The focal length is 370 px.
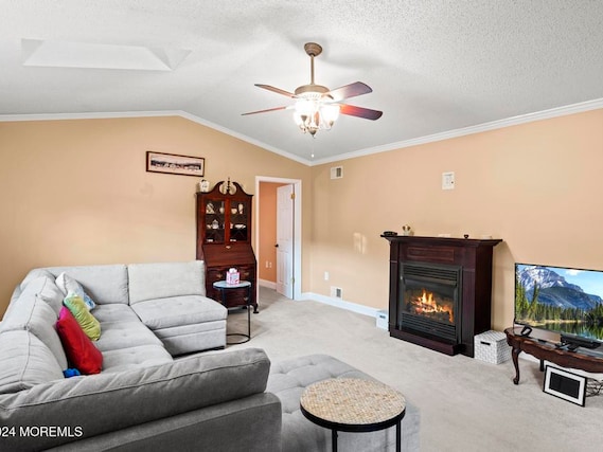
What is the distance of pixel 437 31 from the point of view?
2514mm

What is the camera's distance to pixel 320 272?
6480 millimetres

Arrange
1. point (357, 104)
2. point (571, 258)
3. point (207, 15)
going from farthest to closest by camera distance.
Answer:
point (357, 104), point (571, 258), point (207, 15)

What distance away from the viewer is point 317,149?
19.5 feet

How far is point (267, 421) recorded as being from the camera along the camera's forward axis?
142 cm

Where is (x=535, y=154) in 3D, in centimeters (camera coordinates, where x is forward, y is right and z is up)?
(361, 235, 72)

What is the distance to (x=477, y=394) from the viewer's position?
9.67 feet

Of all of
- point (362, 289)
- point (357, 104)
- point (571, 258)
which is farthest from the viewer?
point (362, 289)

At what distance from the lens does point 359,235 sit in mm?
5714

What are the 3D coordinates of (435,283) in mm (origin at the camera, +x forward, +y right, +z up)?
(4161, 1531, -655)

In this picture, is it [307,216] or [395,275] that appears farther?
[307,216]

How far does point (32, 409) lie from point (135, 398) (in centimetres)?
28

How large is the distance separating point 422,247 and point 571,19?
258cm

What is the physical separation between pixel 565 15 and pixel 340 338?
364 centimetres

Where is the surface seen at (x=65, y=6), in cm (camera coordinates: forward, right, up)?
(221, -139, 129)

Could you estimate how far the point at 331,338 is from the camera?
14.5 feet

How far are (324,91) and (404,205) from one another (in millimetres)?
2812

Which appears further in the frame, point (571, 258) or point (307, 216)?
point (307, 216)

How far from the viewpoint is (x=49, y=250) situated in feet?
14.9

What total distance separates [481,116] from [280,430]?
3698mm

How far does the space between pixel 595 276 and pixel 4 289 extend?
19.6 feet

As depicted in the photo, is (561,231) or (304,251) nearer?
(561,231)

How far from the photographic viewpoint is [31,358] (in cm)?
158
